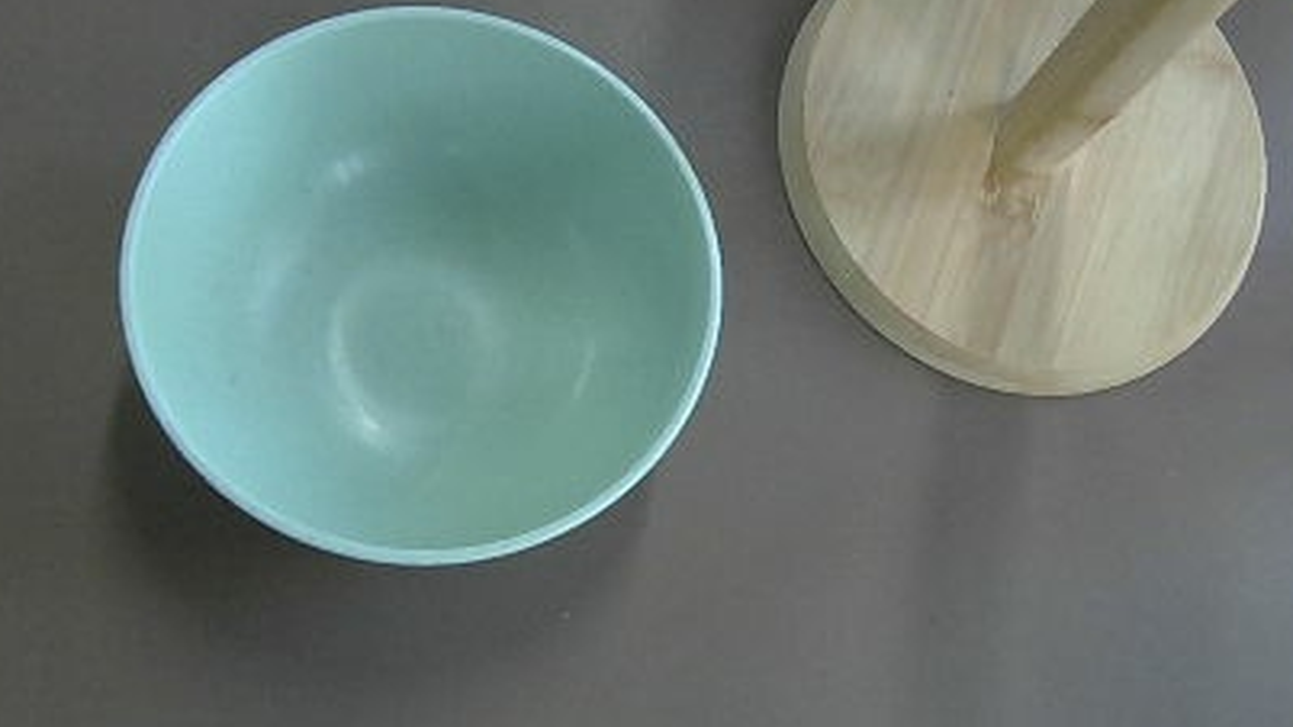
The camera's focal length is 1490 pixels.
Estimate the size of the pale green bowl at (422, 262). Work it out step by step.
Real span: about 13.3 cm
Edge pixels: (120, 284), (718, 284)
Span in pixels = 718 - 120 = 598 px
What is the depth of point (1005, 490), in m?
0.418
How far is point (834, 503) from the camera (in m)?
0.407
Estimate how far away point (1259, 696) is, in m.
0.418
